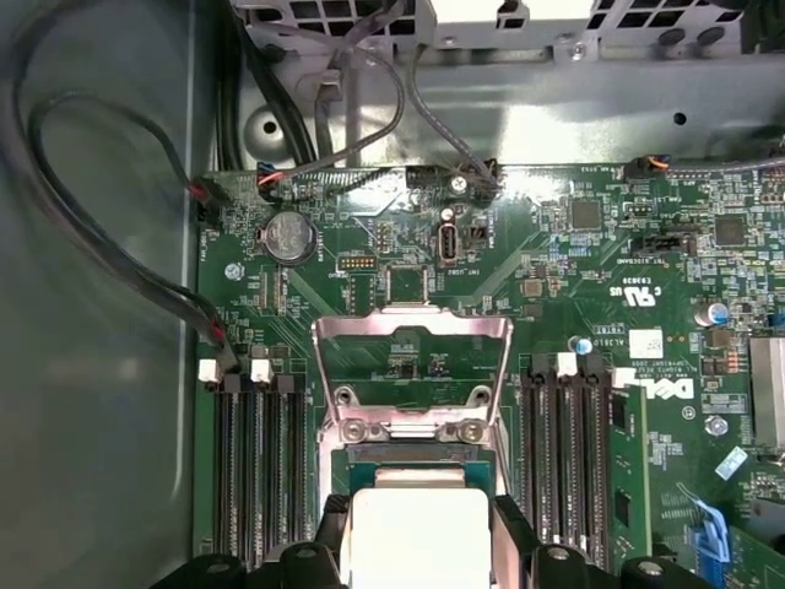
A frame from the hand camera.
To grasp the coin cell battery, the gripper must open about 0.022m.
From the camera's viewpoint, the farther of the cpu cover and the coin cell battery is the coin cell battery.
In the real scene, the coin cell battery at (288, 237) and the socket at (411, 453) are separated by 0.099m, point to point.
